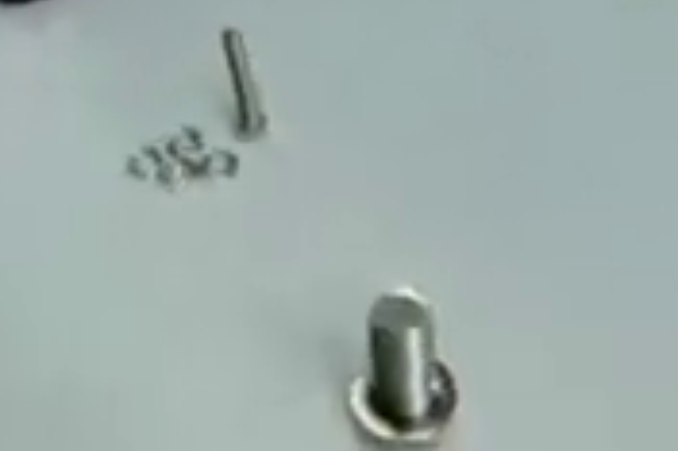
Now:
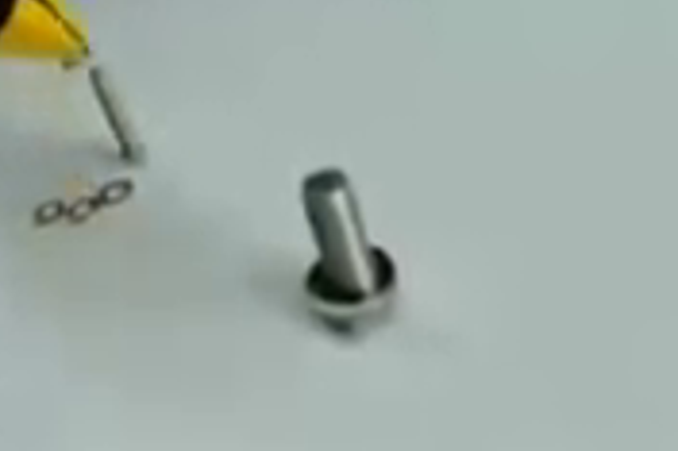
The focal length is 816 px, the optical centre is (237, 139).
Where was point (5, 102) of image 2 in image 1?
[148, 9]
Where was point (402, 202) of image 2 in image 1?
[499, 314]
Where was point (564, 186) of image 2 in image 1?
[673, 372]
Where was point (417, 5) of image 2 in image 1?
[618, 57]
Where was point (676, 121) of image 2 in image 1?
out of view
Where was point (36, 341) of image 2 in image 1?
[75, 312]
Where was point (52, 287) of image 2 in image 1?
[114, 254]
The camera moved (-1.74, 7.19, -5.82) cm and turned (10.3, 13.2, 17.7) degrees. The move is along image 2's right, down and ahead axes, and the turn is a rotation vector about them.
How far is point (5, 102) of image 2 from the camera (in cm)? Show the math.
Match in image 1: (148, 9)
Lens distortion: too large to triangulate
Depth: about 58.0 cm
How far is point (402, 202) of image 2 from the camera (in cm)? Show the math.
Match in image 1: (499, 314)
Lens distortion: too large to triangulate
Depth: about 37.1 cm
